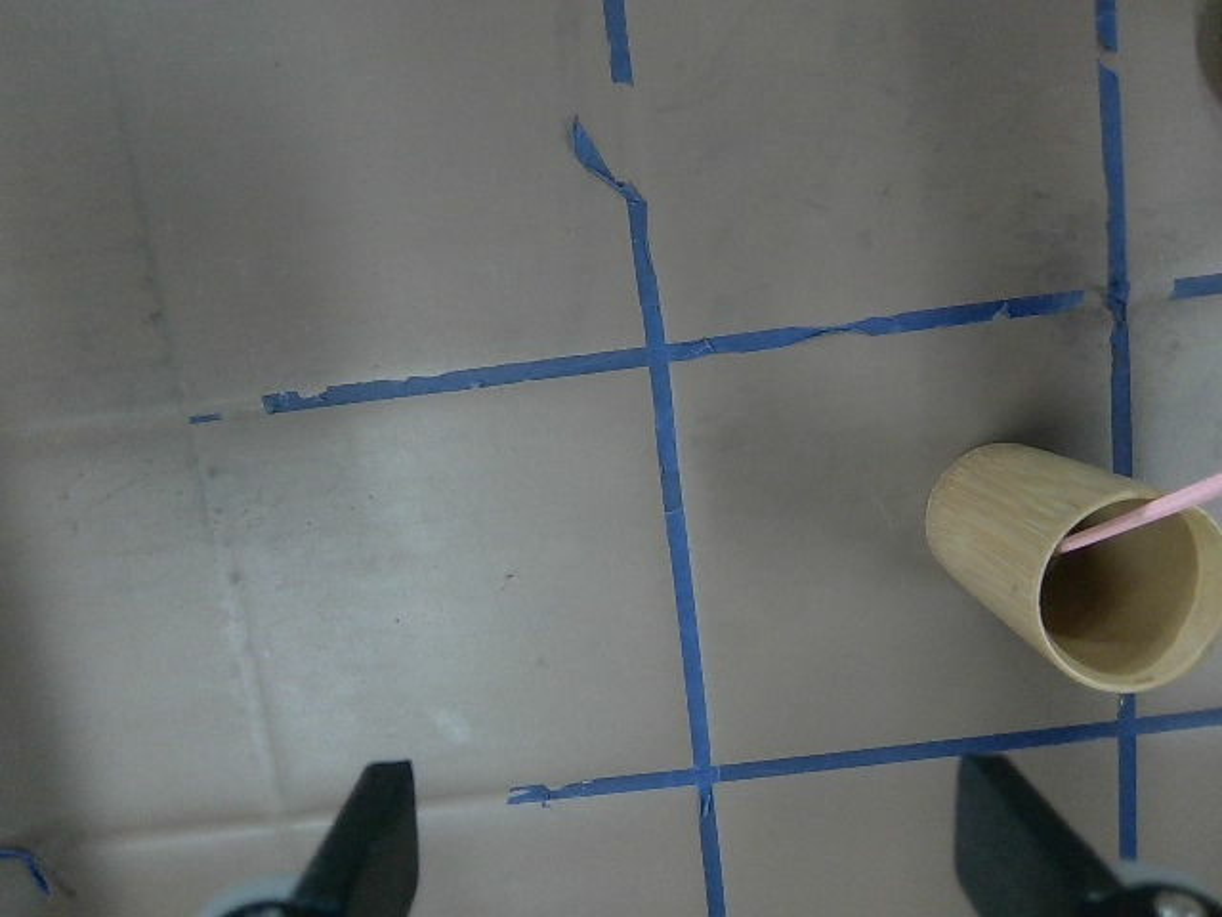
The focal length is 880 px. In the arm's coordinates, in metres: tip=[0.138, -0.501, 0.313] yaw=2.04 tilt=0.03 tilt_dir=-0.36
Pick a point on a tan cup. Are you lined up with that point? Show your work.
Tan cup: at (1121, 612)
Spot straight below the gripper: (654, 499)
Gap right in the picture ≈ 0.209 m
Gap up in the picture ≈ -0.043 m
Picture right, in the arm's axes = (cos(yaw), sin(yaw)) = (cos(2.04), sin(2.04)) = (-0.452, 0.892)
Picture up, in the arm's axes = (-sin(yaw), cos(yaw)) = (-0.892, -0.452)
Move = gap right × picture right + gap up × picture up = 0.209 × (-0.452, 0.892) + (-0.043) × (-0.892, -0.452) = (-0.056, 0.206) m
New position = tip + move = (0.138, -0.501) + (-0.056, 0.206) = (0.082, -0.295) m
Distance to move = √((-0.056)² + 0.206²) = 0.213 m
Lined up (within 0.02 m)? 0.213 ≥ 0.02, so no
